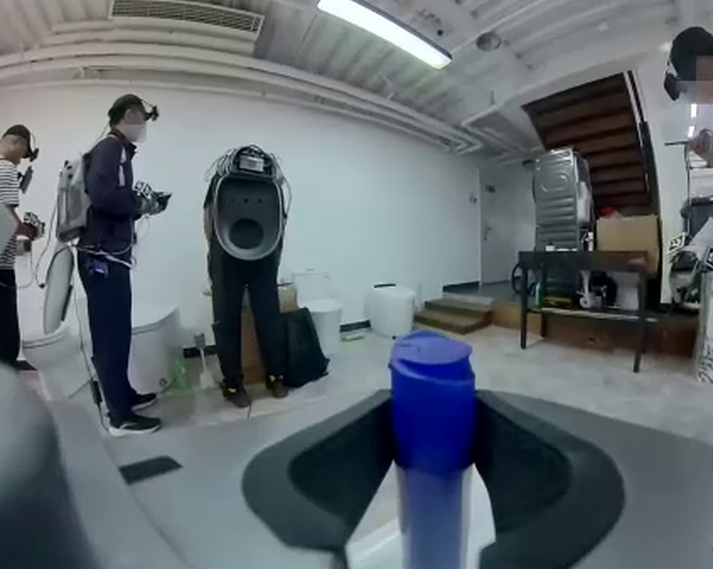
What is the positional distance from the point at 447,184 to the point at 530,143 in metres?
1.616

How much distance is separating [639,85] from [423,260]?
3447 mm

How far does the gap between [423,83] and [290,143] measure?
170.8 cm

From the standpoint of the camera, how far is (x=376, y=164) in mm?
3013

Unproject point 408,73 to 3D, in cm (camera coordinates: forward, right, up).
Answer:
(230.8, 44.1, 238.2)

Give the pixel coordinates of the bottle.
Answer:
(432, 475)

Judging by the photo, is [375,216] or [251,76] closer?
[251,76]

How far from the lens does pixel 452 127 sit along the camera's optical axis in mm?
2962

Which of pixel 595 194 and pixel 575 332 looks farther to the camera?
pixel 595 194

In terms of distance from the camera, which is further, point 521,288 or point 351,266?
point 351,266

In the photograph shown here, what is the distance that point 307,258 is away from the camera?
275.1 cm

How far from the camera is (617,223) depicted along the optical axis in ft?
4.486

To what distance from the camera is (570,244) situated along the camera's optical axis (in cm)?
195.0

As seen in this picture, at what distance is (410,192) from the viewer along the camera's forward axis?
327.4cm

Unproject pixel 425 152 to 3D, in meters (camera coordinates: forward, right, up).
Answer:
(3.338, 0.927, 1.944)

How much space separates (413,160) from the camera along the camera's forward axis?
325.0 cm

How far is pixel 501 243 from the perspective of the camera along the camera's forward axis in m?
4.217

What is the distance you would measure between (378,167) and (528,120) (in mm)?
2136
